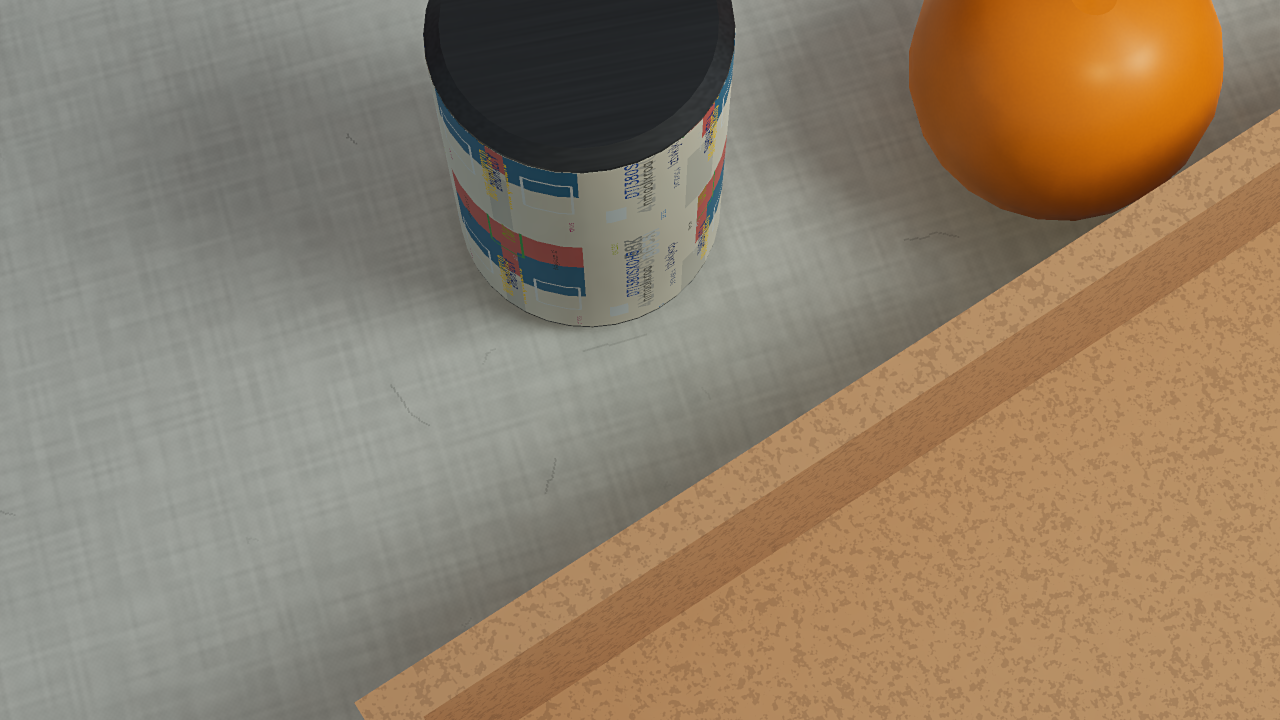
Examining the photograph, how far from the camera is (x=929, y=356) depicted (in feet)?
1.563

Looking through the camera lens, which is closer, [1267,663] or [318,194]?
[1267,663]

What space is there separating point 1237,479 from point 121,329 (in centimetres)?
31.2

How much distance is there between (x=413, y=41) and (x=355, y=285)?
79mm

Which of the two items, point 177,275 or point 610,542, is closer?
point 610,542

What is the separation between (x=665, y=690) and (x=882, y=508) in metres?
0.077

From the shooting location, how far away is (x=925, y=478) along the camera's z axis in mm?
541

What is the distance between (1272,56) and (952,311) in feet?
0.419

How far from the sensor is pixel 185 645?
52.9 centimetres

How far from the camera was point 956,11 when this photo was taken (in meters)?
0.520

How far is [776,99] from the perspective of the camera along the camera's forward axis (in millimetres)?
583

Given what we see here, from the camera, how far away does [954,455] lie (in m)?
0.543

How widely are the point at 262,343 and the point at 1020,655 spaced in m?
0.225

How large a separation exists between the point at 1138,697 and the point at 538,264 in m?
0.194

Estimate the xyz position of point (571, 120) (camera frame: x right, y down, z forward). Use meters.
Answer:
(-0.016, -0.055, 0.459)

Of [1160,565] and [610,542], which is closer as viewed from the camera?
[610,542]

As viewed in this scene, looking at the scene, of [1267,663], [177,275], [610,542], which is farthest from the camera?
[177,275]

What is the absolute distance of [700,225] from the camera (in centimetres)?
52.8

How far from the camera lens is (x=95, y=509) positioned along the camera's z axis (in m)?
0.541

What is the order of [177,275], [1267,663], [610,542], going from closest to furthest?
[610,542], [1267,663], [177,275]

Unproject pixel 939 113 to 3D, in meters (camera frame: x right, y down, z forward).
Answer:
(0.080, -0.066, 0.529)

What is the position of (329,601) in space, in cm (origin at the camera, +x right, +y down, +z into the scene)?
(-8.3, 6.5, 53.3)

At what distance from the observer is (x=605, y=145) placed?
457 millimetres
